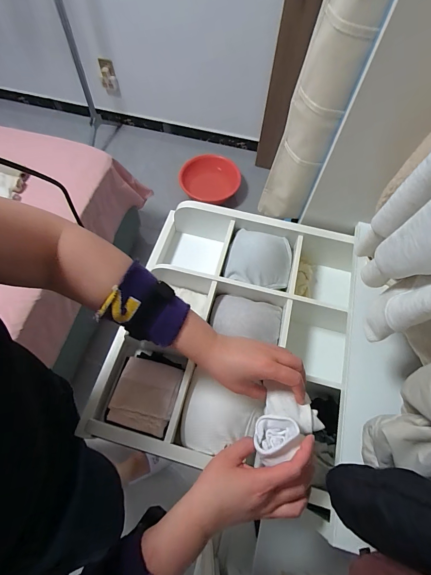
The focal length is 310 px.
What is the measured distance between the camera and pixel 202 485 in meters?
0.35

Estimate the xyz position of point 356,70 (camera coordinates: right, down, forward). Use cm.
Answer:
(18.4, -28.3, 40.3)

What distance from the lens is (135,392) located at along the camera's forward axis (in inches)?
20.06

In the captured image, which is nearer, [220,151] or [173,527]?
[173,527]

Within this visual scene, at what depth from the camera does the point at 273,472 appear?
0.35m

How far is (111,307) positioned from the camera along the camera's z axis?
357 millimetres

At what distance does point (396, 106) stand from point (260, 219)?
27.2 cm

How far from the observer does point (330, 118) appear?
1.510ft

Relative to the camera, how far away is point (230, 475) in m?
0.35

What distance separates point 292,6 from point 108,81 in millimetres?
1207

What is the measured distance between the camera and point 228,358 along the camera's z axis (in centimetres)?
38.3

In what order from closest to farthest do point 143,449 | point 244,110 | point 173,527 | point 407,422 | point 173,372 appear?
point 407,422 → point 173,527 → point 143,449 → point 173,372 → point 244,110

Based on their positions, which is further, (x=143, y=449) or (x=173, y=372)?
(x=173, y=372)

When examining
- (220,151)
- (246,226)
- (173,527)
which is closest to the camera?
(173,527)

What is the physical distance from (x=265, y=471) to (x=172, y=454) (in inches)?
5.43

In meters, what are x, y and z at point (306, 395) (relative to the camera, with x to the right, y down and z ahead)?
(0.123, 0.146, 0.417)

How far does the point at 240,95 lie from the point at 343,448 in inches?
76.54

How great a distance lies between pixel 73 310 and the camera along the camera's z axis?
113.0 centimetres

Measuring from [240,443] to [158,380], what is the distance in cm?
19.5

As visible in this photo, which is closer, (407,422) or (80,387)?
(407,422)

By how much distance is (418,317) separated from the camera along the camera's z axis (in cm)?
28.2

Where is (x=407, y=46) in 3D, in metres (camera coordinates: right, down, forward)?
(0.226, -0.283, 0.362)

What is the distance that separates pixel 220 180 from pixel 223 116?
0.47 meters
